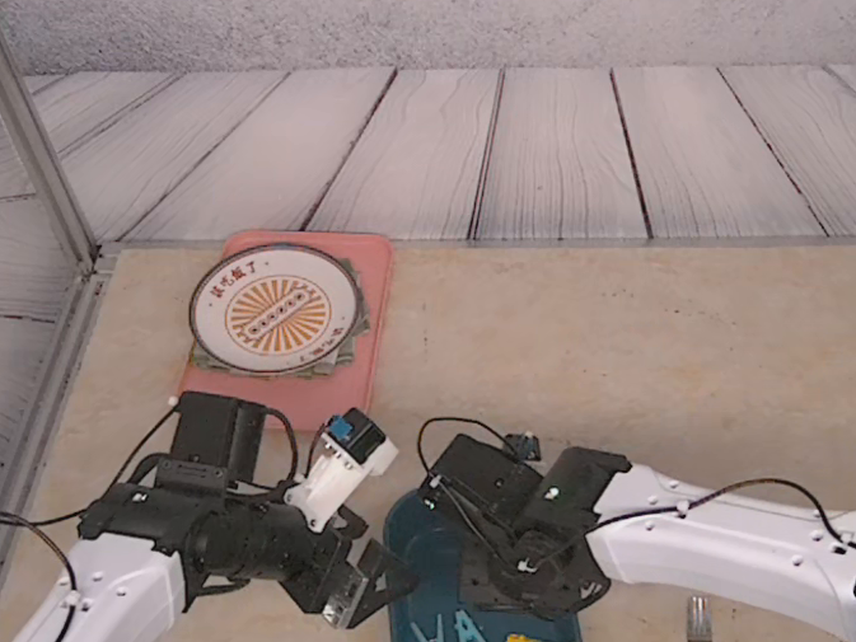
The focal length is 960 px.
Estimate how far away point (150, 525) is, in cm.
58.8
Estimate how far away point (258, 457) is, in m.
0.712
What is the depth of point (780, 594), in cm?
52.9
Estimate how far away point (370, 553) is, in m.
0.725
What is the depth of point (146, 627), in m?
0.550
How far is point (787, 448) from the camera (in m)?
1.043
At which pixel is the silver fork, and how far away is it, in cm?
(701, 637), 90.5 cm
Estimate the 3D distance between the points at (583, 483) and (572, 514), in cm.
2.8
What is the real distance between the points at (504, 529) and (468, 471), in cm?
4.9
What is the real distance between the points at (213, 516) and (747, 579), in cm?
33.3
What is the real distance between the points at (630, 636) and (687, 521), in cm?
37.8
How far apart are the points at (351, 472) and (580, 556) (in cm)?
21.4
